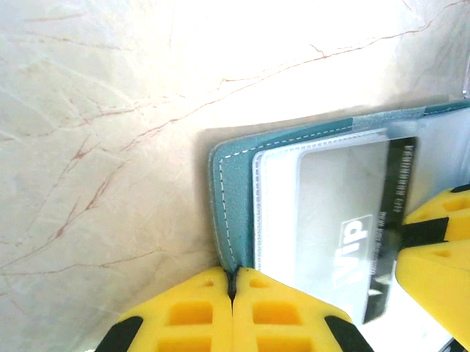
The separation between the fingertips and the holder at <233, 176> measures 3.7 cm.
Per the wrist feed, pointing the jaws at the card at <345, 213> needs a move up.
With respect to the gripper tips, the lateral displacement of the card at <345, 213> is 4.1 cm to the right.
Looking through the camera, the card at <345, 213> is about 10.4 cm away.
